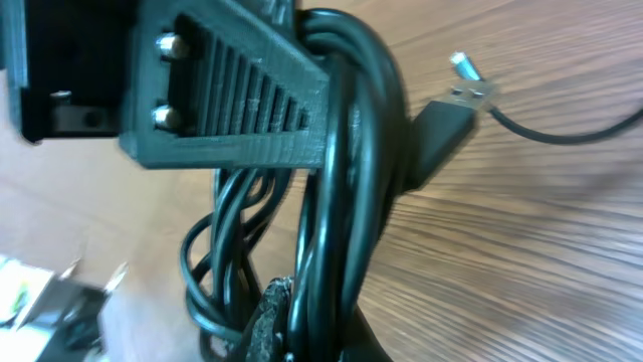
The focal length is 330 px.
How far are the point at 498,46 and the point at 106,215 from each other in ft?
2.907

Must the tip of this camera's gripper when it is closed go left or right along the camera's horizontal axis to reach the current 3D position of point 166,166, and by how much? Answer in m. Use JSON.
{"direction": "left", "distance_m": 0.046}

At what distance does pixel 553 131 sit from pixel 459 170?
0.070 meters

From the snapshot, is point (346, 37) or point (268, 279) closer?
point (346, 37)

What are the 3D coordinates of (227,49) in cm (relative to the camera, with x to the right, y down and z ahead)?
(-2.4, -3.5, 8.7)

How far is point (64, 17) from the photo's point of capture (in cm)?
9.1

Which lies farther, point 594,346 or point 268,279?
point 268,279

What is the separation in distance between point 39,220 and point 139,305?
1.089ft

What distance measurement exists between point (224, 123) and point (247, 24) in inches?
1.05

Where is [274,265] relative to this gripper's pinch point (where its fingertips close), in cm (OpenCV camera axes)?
(-5.2, 6.8, 29.3)

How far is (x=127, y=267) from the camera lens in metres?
0.830

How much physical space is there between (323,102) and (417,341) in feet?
0.698

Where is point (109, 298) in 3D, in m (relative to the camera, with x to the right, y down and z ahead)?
(-0.530, 0.300, 0.817)

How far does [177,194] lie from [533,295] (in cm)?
80.5

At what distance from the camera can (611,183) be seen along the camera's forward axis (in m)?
0.192

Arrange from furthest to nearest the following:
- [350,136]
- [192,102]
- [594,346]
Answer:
[594,346]
[192,102]
[350,136]

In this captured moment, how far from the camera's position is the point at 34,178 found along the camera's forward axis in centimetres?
73.4

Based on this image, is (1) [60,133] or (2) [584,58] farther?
(2) [584,58]

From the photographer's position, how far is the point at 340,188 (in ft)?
0.226

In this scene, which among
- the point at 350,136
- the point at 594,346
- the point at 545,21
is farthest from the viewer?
the point at 545,21

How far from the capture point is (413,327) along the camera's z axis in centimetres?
23.4

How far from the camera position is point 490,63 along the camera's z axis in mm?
303

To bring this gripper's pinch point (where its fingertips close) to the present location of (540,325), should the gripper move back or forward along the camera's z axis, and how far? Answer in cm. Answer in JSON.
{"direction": "forward", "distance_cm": 8.8}

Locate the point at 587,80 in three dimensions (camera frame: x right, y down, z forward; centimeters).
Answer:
(19.2, -7.1, 23.1)

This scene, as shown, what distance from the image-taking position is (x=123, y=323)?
25.87 inches

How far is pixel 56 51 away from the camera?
9.2 centimetres

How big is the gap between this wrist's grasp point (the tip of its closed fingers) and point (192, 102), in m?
0.069
